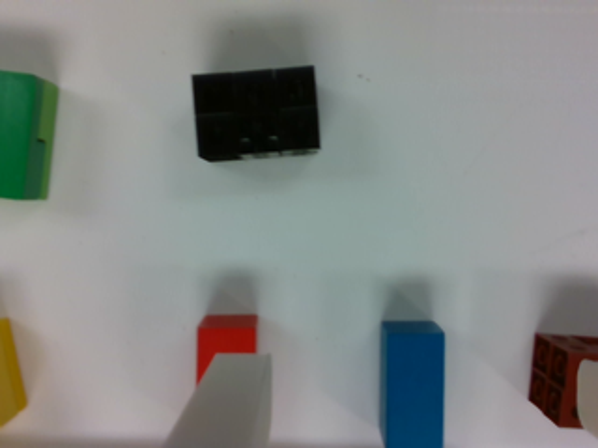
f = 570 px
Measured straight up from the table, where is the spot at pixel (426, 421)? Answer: 31 mm.
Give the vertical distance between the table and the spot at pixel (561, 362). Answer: 28 mm.
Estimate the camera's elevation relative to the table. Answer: 294 mm.
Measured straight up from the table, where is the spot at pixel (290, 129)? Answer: 35 mm.
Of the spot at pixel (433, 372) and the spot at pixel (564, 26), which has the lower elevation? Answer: The spot at pixel (564, 26).
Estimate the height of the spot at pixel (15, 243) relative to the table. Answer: 0 mm.
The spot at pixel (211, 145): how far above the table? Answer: 35 mm.
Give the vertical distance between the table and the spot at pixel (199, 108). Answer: 35 mm.
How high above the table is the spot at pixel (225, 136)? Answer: 35 mm.
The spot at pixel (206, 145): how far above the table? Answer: 35 mm.
